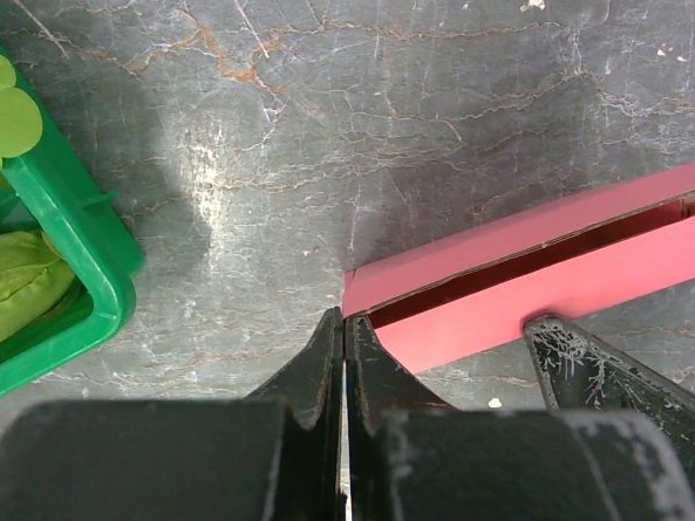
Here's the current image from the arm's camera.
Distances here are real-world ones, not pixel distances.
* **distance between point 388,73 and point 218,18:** 7.9 centimeters
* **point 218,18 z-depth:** 20.2 centimeters
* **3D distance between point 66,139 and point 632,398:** 24.9 centimeters
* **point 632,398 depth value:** 14.2 centimeters
